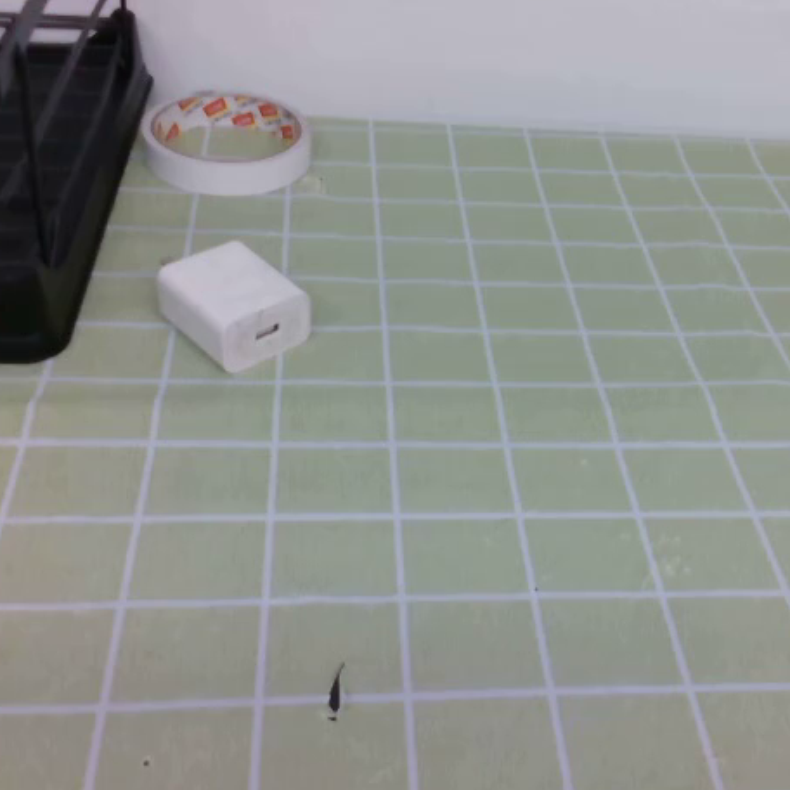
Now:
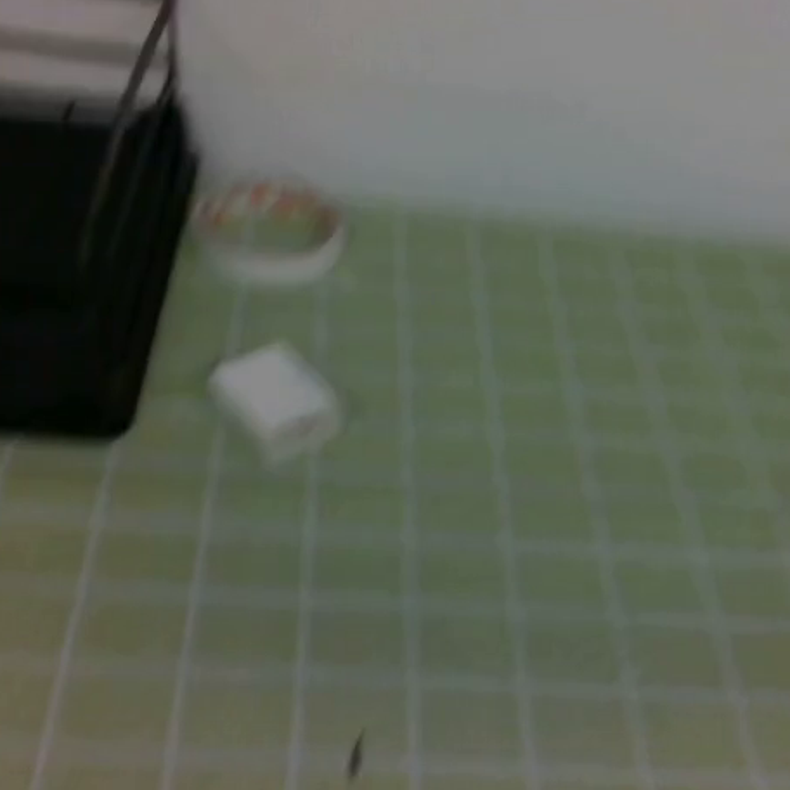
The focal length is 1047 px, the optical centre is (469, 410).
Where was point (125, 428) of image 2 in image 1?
[61, 347]
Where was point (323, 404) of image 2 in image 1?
[286, 298]
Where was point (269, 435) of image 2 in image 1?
[222, 334]
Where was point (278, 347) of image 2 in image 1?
[232, 244]
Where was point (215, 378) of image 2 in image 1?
[160, 277]
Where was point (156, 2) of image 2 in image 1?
out of view
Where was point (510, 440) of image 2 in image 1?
[501, 337]
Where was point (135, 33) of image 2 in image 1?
out of view
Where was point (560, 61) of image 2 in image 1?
out of view
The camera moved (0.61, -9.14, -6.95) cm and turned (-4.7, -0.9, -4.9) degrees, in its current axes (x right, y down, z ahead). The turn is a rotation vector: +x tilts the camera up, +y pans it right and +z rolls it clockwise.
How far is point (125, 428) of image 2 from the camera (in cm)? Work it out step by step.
Same point in image 1: (61, 347)
Lens distortion: small
With the camera's turn undone = (61, 347) rotated by (4.7, 0.9, 4.9) degrees = (87, 227)
Shift in y = 227 − 428 = -201 px
Pixels from centre = 227 − 410 = -183 px
Depth = (focal length × move down − pixels from centre × move ahead) / shift = (1047 × (-9.14) − (-183) × (-6.95)) / (-201) = (-9569.58 − 1271.85) / (-201) = -10841.43 / (-201) = 53.9 cm
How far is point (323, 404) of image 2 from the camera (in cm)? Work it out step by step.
Same point in image 1: (286, 298)
Lens distortion: small
With the camera's turn undone = (286, 298) rotated by (4.7, 0.9, 4.9) degrees = (315, 196)
Shift in y = 196 − 404 = -208 px
Pixels from centre = 196 − 410 = -214 px
Depth = (focal length × move down − pixels from centre × move ahead) / shift = (1047 × (-9.14) − (-214) × (-6.95)) / (-208) = (-9569.58 − 1487.3) / (-208) = -11056.88 / (-208) = 53.2 cm
